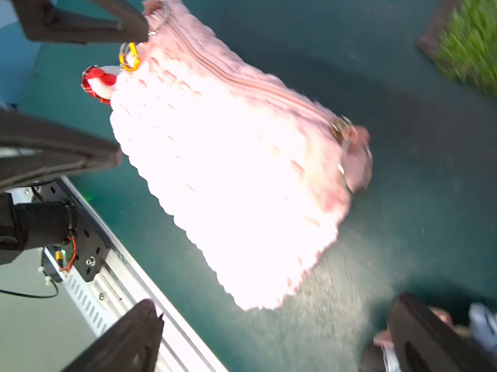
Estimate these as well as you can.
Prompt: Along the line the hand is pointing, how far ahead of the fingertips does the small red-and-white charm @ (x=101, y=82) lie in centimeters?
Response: 24.2

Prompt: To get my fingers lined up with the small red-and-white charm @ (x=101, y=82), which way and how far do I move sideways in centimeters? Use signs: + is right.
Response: -20.0

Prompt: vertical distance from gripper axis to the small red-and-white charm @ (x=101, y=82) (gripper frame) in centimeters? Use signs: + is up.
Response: 4.6

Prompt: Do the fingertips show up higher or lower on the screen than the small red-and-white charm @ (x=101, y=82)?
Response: lower

